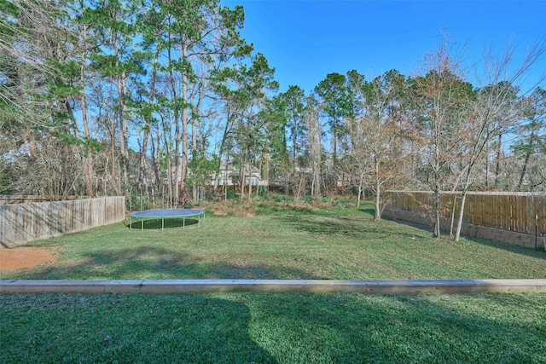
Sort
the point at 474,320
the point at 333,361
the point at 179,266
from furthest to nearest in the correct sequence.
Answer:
the point at 179,266
the point at 474,320
the point at 333,361

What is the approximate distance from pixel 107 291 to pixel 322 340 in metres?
2.50

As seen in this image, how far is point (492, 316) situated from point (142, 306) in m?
3.43

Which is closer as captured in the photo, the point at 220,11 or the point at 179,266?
the point at 179,266

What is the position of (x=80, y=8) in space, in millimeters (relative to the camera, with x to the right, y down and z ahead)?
(-7646, -6917, 10500)

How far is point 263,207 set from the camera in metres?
16.0

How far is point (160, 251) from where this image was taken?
5.78m

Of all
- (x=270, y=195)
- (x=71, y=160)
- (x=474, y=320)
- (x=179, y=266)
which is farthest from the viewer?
(x=270, y=195)

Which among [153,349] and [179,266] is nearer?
[153,349]

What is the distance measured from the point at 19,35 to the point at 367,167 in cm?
1271

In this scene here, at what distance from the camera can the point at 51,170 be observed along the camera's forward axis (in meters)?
9.48

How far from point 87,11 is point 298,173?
18225 mm

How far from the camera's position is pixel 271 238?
7.47 metres

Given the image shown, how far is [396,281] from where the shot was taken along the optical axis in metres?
3.15

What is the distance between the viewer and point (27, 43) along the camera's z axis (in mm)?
4992

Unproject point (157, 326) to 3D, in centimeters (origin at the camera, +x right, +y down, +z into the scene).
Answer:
(-102, 127, 232)

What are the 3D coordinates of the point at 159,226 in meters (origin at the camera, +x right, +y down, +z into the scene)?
(-4.44, 1.73, 10.30)

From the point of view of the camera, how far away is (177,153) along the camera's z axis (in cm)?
1490

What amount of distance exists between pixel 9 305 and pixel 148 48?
49.7ft

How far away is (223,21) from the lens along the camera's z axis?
1400cm

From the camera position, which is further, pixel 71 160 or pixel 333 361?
pixel 71 160

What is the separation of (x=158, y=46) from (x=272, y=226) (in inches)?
442

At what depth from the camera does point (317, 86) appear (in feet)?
83.6
